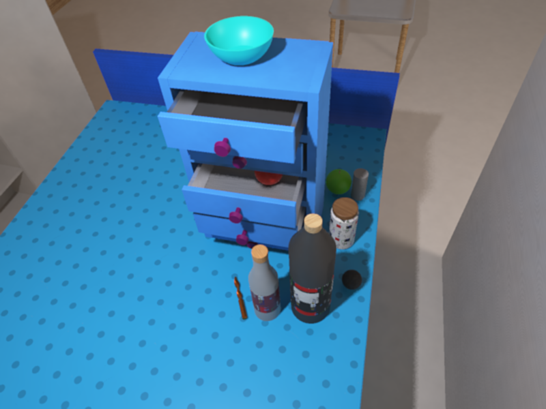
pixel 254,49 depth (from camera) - 69 cm
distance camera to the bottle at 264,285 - 82 cm
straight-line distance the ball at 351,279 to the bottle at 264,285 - 23 cm
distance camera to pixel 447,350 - 148 cm
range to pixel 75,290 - 101 cm
